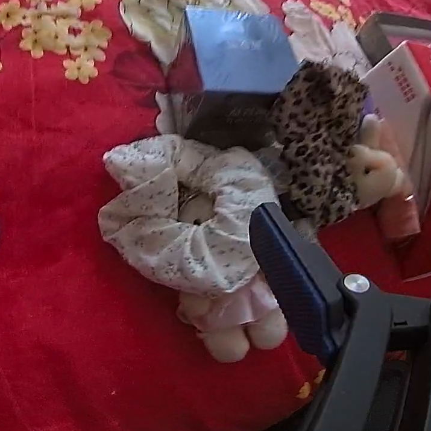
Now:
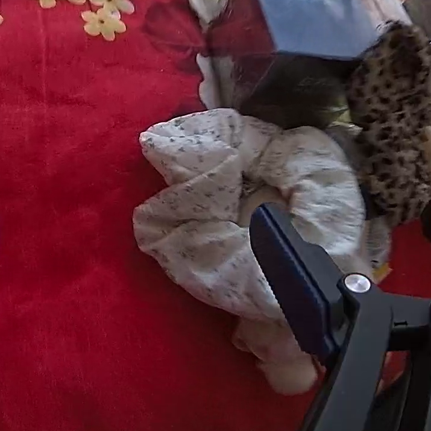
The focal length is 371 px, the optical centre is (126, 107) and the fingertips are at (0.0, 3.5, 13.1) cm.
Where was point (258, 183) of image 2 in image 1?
[196, 191]
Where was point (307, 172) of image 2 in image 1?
[229, 180]
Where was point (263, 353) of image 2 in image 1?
[200, 323]
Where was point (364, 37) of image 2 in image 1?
[287, 74]
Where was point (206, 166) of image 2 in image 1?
[148, 176]
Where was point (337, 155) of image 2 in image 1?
[256, 168]
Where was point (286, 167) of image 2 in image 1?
[213, 177]
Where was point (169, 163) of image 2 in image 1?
[122, 174]
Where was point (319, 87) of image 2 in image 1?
[248, 116]
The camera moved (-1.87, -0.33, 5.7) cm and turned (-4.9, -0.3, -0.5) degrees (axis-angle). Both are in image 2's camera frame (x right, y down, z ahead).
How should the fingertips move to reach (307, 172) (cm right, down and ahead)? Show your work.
Match in image 1: (229, 180)
Lens distortion: too large to triangulate
Depth ≈ 14.0 cm
Right of the camera ≈ 7.5 cm
Down from the camera ≈ 2.7 cm
Offset = (right, down, depth) − fingertips = (7.5, 2.7, 14.0) − (0.0, 3.5, 13.1) = (7.5, -0.8, 0.9) cm
Would closing now pinch that exact spot? no
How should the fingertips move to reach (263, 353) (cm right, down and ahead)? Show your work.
Match in image 1: (200, 323)
Lens distortion: too large to triangulate
Depth ≈ 12.5 cm
Right of the camera ≈ 5.8 cm
Down from the camera ≈ 10.5 cm
Offset = (right, down, depth) − fingertips = (5.8, 10.5, 12.5) − (0.0, 3.5, 13.1) = (5.8, 7.0, -0.6) cm
Would closing now pinch that exact spot? no
